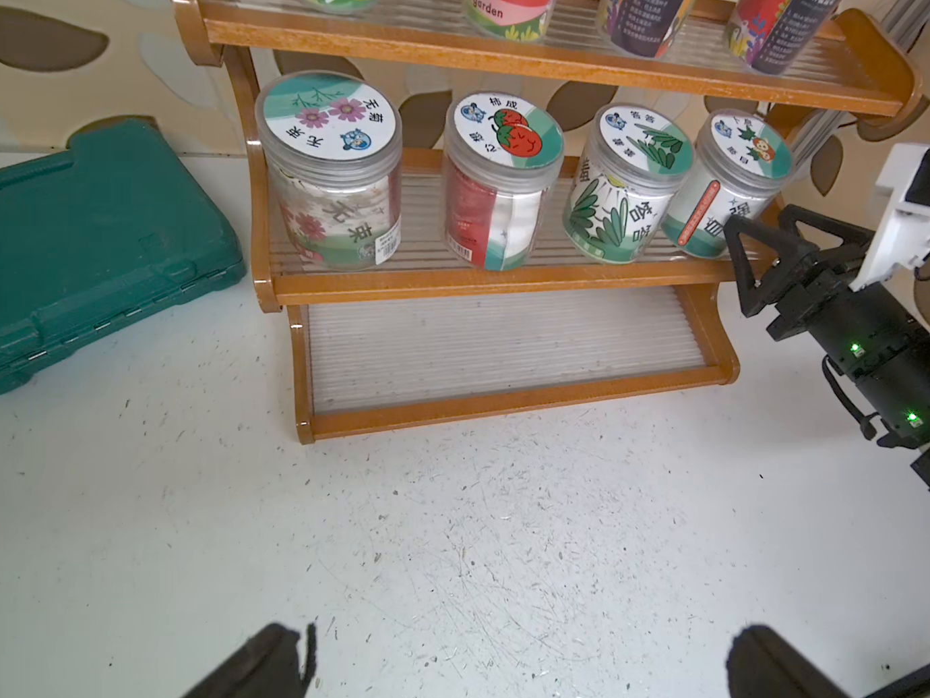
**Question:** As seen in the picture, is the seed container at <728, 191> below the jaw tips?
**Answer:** No

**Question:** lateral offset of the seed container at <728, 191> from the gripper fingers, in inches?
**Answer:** Right 6.9 in

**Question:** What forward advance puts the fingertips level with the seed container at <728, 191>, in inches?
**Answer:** 13.6 in

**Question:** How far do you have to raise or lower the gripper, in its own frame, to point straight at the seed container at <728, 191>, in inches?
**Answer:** Up 2.3 in

